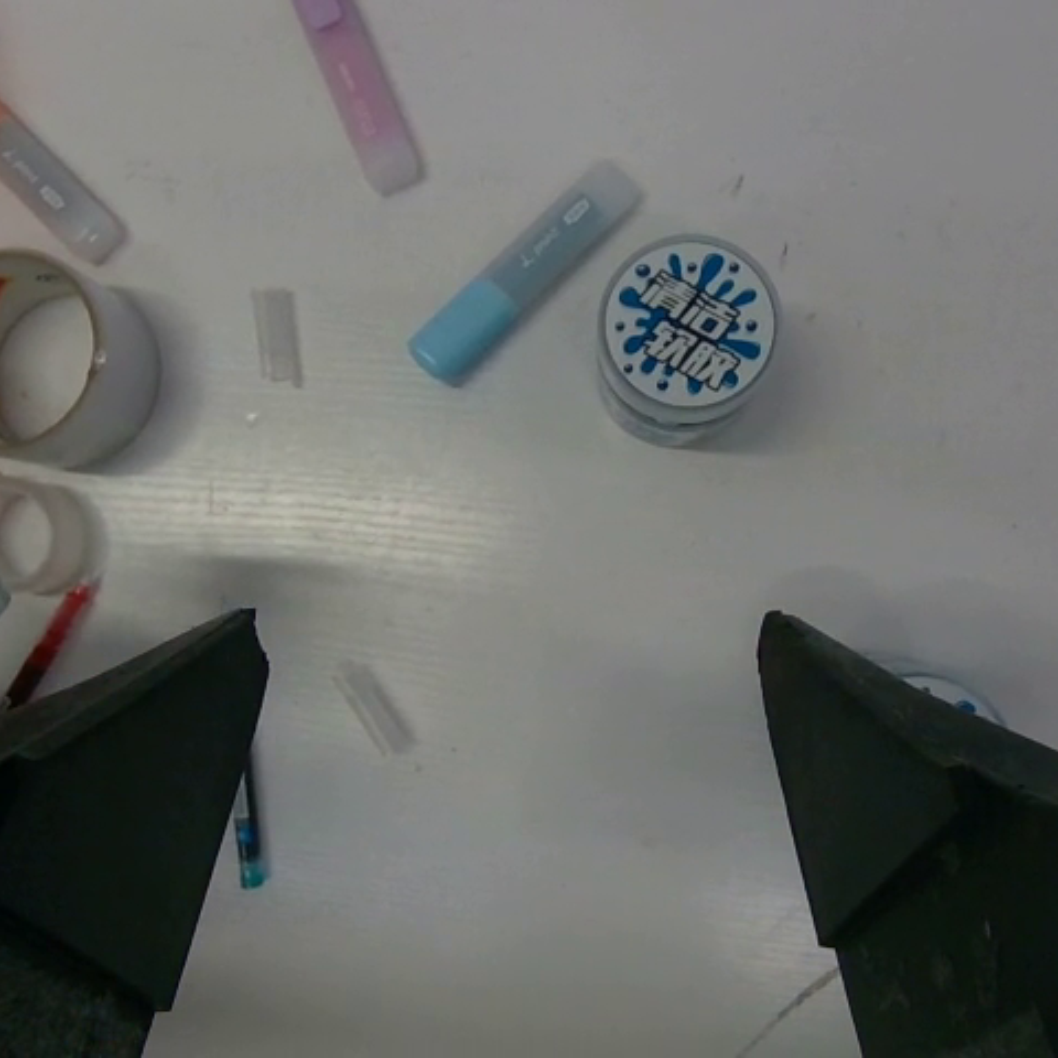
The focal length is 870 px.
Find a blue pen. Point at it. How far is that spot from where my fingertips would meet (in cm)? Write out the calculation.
Where the fingertips would meet: pixel (507, 634), depth ≈ 14.9 cm
Blue pen: pixel (470, 325), depth ≈ 35.8 cm
Forward = object depth − fingertip depth = 35.8 − 14.9 = 20.9 cm
Right of the fingertips ≈ -2.4 cm
Down from the fingertips ≈ -10.1 cm
Distance = √(forward² + right² + down²) = √(20.9² + (-2.4)² + (-10.1)²) = 23.3 cm
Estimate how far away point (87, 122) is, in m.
0.394
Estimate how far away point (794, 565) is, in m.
0.358
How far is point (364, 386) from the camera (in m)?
0.376
